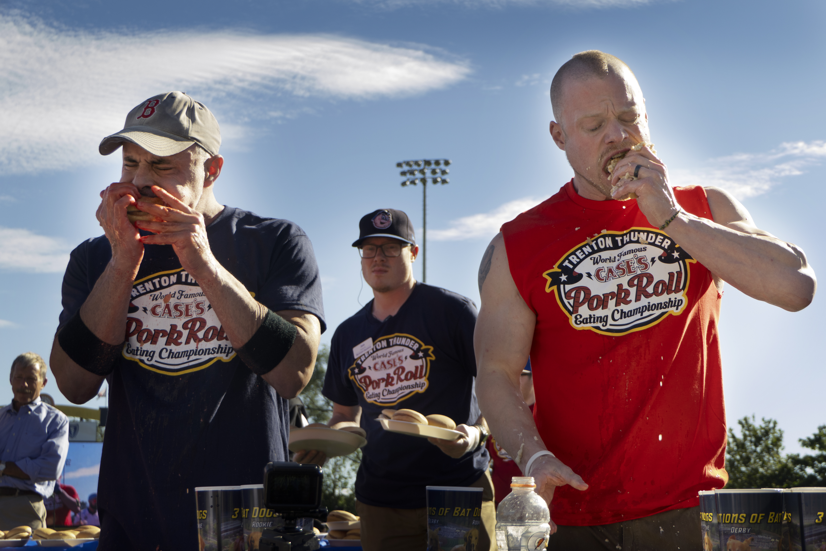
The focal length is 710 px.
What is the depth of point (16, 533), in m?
4.387
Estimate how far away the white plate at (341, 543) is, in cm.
384.6
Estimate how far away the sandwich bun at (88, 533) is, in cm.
437.1
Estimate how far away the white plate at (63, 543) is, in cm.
355.3
